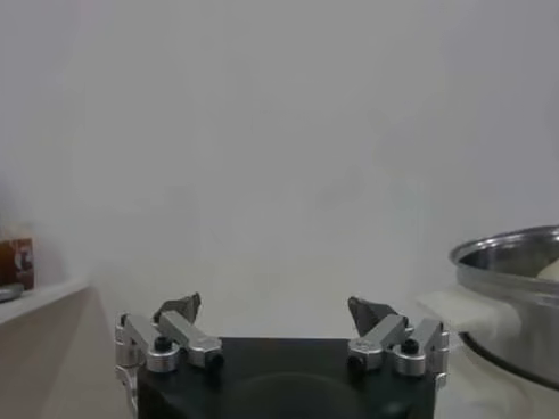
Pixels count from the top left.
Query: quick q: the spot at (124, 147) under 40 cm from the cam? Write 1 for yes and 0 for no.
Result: 0
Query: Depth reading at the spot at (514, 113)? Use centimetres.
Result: 67.3 cm
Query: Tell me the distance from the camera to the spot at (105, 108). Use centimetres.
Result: 70.6 cm
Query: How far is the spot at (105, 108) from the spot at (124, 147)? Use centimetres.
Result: 8.4 cm
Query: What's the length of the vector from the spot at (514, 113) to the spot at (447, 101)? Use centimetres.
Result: 11.5 cm
